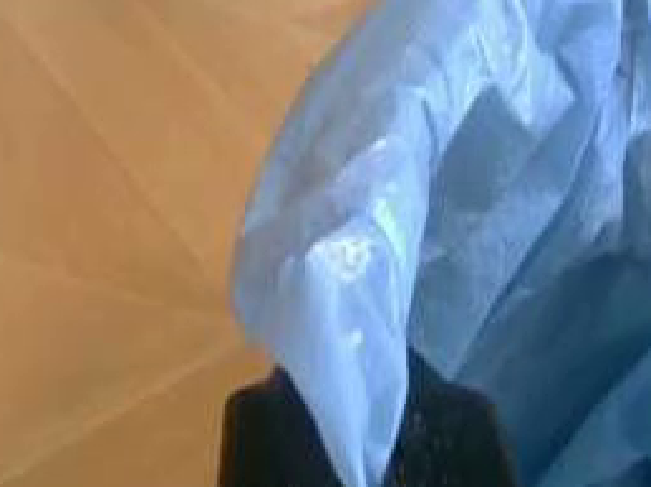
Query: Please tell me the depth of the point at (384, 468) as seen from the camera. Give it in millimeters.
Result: 109
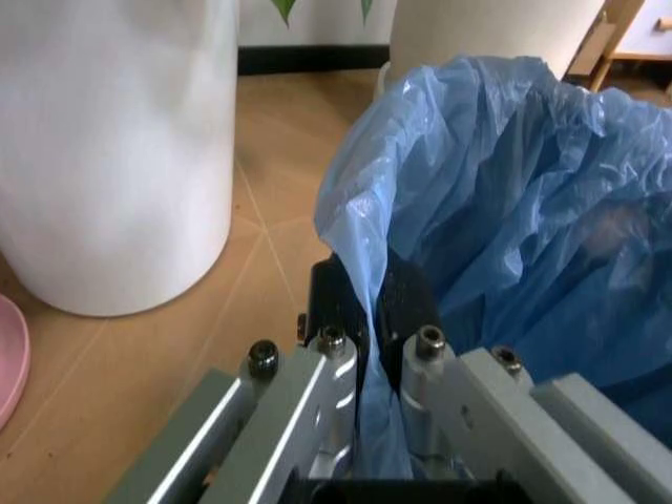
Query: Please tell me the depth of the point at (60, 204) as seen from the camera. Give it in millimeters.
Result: 377
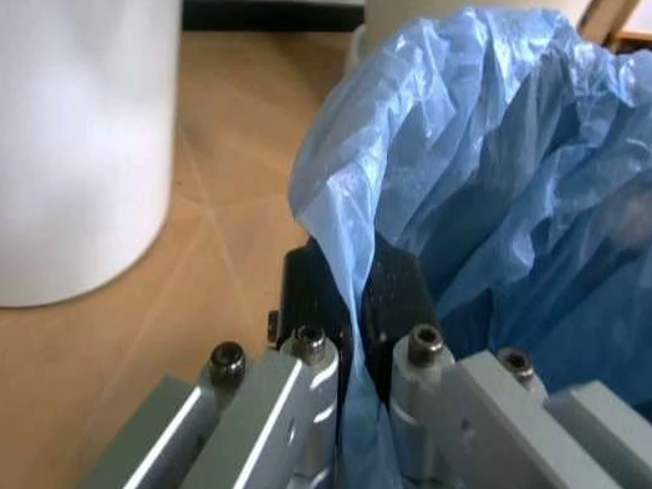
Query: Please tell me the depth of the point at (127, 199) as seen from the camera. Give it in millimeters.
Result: 482
